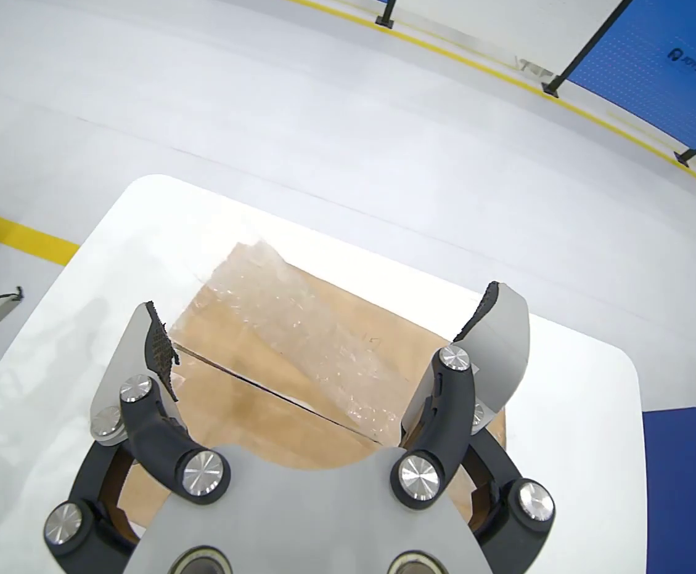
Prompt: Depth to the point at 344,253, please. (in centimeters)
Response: about 51.3 centimeters

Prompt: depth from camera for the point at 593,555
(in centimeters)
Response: about 45.1 centimeters

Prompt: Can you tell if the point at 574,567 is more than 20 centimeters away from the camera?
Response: yes

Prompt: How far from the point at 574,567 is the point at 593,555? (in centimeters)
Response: about 4.3 centimeters

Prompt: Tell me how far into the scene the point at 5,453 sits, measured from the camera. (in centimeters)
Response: about 29.0 centimeters

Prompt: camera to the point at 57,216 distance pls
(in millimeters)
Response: about 1042 millimeters

